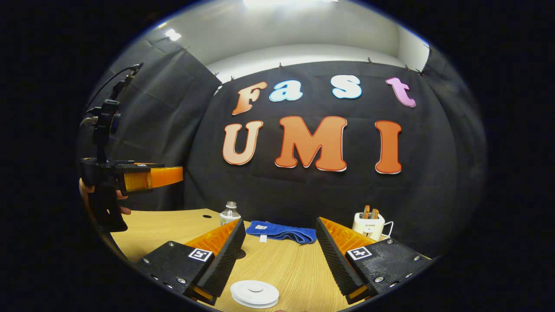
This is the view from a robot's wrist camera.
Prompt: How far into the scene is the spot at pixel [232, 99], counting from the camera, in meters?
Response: 0.953

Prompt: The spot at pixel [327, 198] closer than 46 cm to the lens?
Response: No.

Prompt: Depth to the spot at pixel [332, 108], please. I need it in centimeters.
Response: 63.9

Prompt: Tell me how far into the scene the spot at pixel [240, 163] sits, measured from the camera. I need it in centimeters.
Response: 75.4

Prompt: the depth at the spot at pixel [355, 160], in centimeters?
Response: 55.5

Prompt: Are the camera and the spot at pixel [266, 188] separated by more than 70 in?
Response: No.

